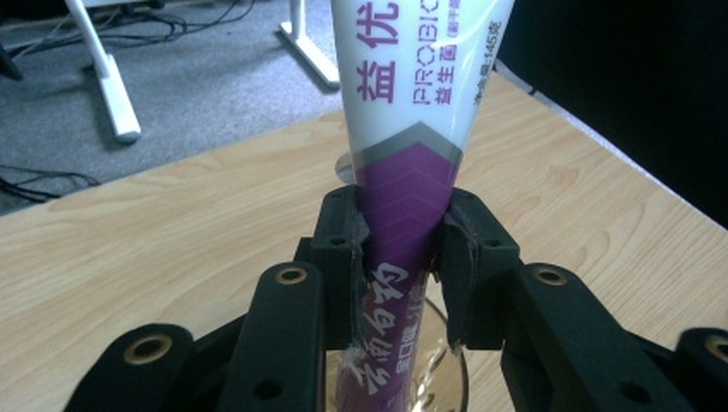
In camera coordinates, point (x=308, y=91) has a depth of 141.3 centimeters.
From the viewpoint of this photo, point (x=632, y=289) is 28.6 centimeters away.
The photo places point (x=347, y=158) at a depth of 34.4 centimeters.
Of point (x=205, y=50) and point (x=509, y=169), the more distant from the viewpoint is point (x=205, y=50).
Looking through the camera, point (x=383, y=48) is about 7.5 centimeters away.
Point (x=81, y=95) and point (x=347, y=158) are 137.4 centimeters apart.
